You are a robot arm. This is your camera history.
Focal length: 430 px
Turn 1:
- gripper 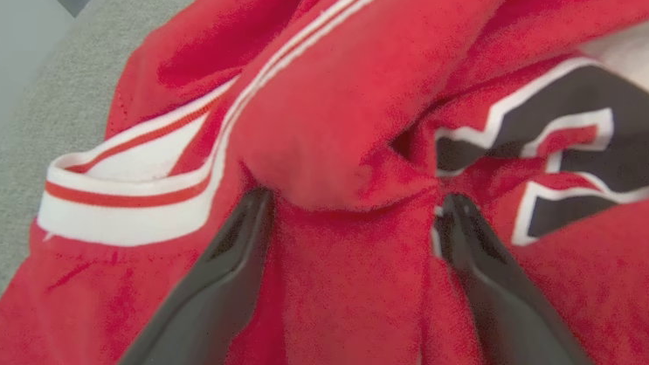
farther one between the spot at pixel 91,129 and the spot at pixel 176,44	The spot at pixel 91,129
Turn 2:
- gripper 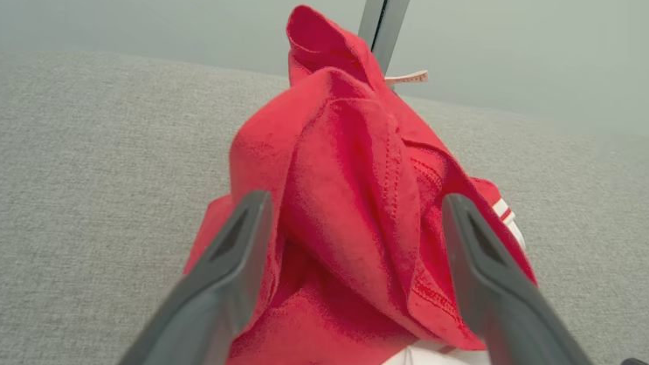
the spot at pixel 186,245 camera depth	23.4 centimeters
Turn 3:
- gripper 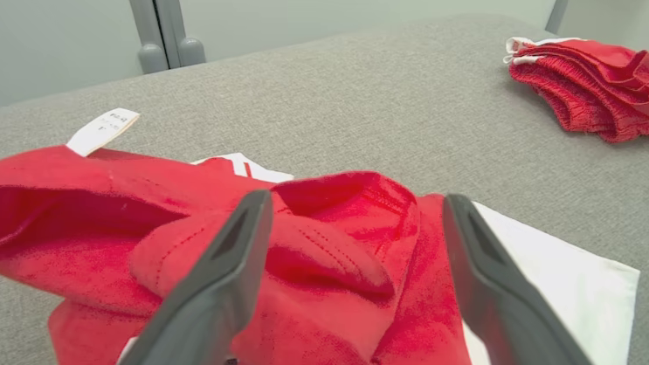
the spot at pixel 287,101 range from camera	37.3 centimeters
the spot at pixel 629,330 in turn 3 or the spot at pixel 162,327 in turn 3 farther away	The spot at pixel 629,330 in turn 3
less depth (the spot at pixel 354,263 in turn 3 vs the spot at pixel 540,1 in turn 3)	The spot at pixel 354,263 in turn 3
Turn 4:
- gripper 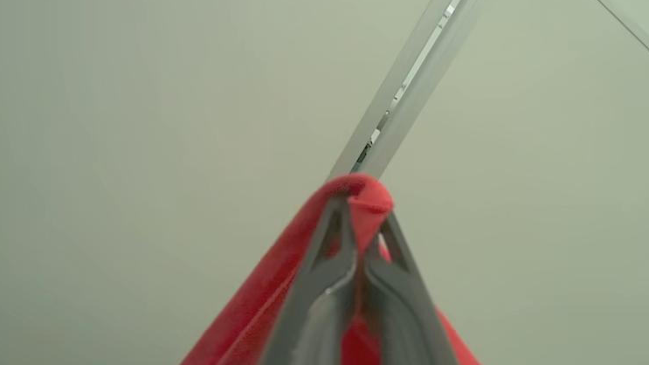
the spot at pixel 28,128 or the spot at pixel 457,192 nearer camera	The spot at pixel 28,128
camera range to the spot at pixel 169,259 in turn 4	65.8 centimeters
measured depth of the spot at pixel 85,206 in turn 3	15.2 centimeters
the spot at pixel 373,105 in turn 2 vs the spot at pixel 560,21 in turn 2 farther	The spot at pixel 560,21 in turn 2
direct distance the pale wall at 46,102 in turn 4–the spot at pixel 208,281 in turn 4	33.9 centimeters
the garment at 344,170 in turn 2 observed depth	16.8 centimeters
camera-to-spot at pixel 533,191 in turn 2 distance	35.2 centimeters
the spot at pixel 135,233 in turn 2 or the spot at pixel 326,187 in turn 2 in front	The spot at pixel 326,187 in turn 2
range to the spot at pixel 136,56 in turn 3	72.0 centimeters
